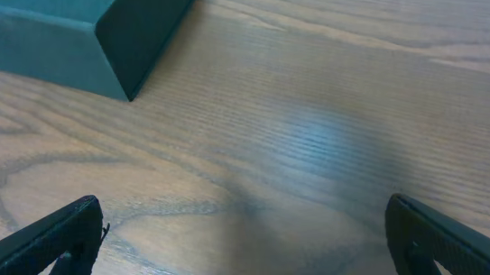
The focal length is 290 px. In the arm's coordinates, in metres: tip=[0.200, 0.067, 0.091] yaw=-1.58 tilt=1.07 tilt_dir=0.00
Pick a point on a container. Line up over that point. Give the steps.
Container: pixel (52, 13)
Where the gripper would land: (243, 268)
Offset right in the image ~ -0.123 m
Offset up in the image ~ 0.136 m
Image right, in the arm's axes = (cos(yaw), sin(yaw)) = (cos(-1.58), sin(-1.58)) = (-0.009, -1.000)
Image up, in the arm's axes = (-sin(yaw), cos(yaw)) = (1.000, -0.009)
Move = offset right * image right + offset up * image up = -0.123 * (-0.009, -1.000) + 0.136 * (1.000, -0.009) = (0.137, 0.122) m
Goal = tip + move = (0.200, 0.067) + (0.137, 0.122) = (0.337, 0.189) m
Length of the move = sqrt(0.137**2 + 0.122**2) = 0.183 m
Lined up to begin with (within 0.02 m)? 0.183 >= 0.02, so no
